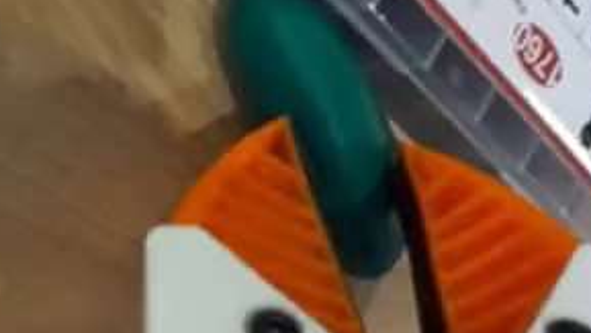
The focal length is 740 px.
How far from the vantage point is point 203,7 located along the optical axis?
7.04 inches

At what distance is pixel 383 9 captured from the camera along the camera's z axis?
19.7 cm

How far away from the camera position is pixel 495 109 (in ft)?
0.73

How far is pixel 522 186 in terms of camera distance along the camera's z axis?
235 mm

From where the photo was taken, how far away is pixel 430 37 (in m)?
0.21

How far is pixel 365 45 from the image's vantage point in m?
0.20

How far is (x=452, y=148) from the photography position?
223 millimetres

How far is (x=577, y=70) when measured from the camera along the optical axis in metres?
0.24
